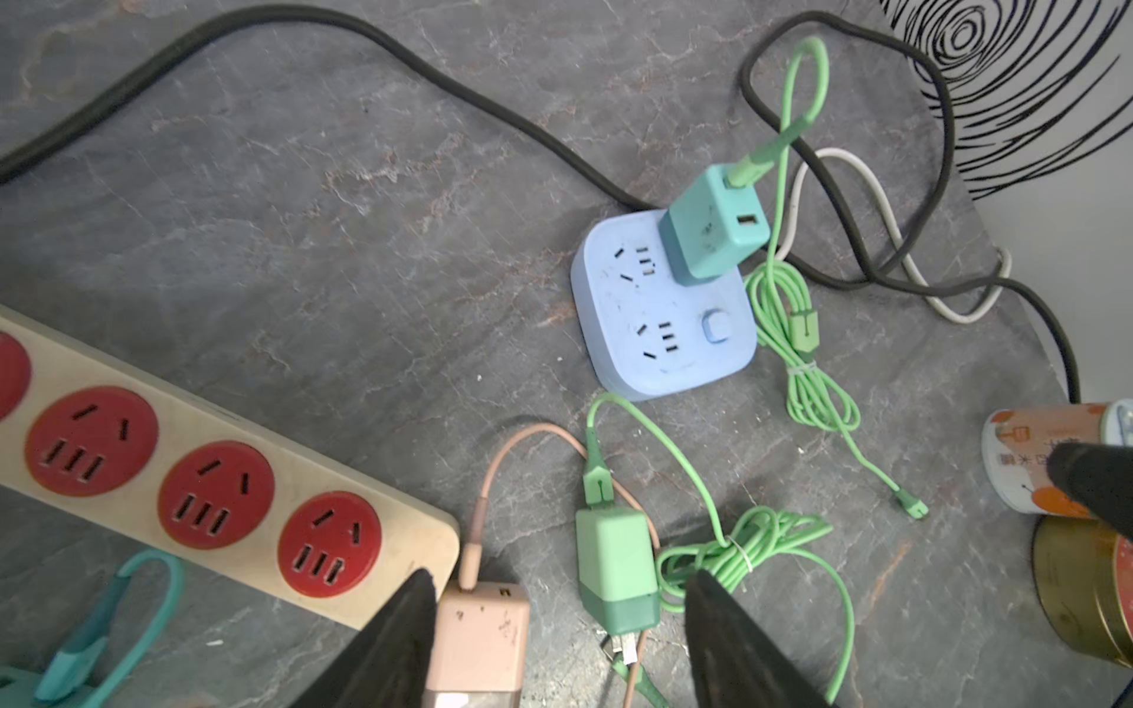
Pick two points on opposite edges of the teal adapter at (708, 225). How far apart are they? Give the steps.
Physical span ≈ 4.3 cm
Edge pixels: (684, 192), (737, 264)
Span in pixels = √((737 − 684)² + (264 − 192)²) = 89 px
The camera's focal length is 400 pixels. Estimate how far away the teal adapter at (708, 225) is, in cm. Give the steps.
Depth = focal length × physical span / span in pixels = 400 × 4.3 / 89 = 19.3 cm
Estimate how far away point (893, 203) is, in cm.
33.5
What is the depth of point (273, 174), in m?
0.21
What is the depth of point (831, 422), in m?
0.24
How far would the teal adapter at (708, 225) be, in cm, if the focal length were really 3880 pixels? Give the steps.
Depth = focal length × physical span / span in pixels = 3880 × 4.3 / 89 = 187.5 cm
